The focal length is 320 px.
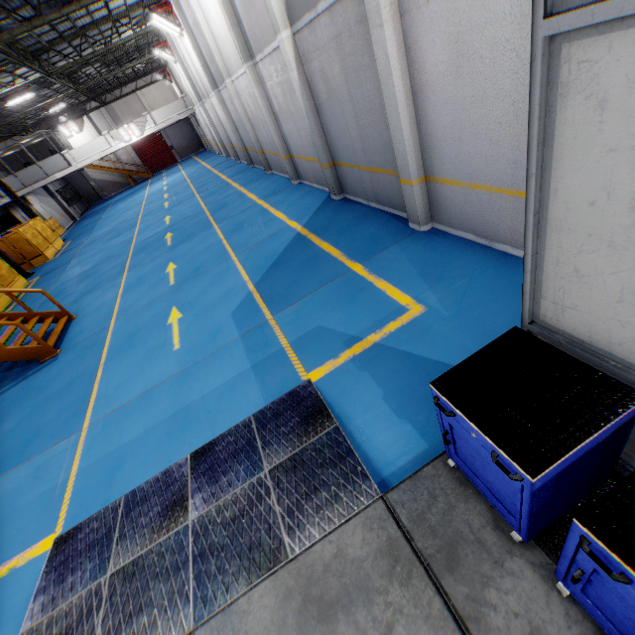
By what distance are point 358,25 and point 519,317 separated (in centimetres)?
551

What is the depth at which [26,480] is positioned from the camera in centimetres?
531

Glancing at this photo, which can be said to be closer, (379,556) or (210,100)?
(379,556)

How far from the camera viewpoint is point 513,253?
5094 millimetres

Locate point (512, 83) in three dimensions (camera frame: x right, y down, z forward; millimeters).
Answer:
(2297, -2753, 3740)

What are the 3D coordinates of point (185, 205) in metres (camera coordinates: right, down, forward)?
(-7.50, -6.32, 17.98)

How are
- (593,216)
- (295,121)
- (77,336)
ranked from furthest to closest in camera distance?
(295,121) > (77,336) > (593,216)

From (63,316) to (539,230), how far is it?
12792 millimetres

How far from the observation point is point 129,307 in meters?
9.49

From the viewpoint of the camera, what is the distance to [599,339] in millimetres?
2070

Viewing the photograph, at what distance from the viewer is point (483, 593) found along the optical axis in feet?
7.45

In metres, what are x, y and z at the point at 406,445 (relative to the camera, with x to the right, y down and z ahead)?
(0.97, 1.40, 3.46)

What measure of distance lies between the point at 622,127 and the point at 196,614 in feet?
14.7

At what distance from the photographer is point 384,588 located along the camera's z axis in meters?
2.48

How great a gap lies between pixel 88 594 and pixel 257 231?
29.7 ft

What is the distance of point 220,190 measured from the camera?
17453 mm

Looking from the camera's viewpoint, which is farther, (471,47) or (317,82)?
(317,82)

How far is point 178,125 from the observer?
39562mm

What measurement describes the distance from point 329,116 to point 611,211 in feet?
25.8

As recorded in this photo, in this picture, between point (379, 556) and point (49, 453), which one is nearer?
point (379, 556)

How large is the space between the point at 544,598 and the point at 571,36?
325 cm

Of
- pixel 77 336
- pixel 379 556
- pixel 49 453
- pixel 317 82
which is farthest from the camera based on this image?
pixel 77 336

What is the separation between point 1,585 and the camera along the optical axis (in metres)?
3.99
